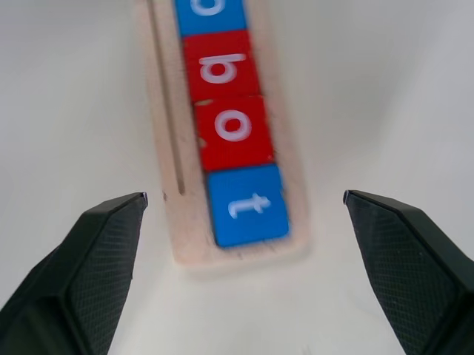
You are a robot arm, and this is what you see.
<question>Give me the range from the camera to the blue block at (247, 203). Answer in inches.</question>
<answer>approximately 4.9 in</answer>
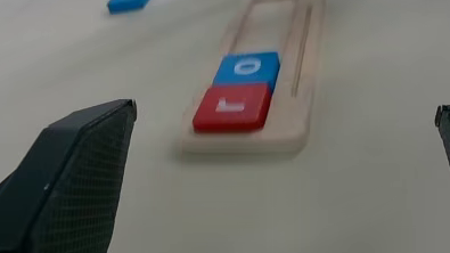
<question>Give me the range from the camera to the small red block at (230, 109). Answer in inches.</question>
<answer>approximately 8.1 in</answer>
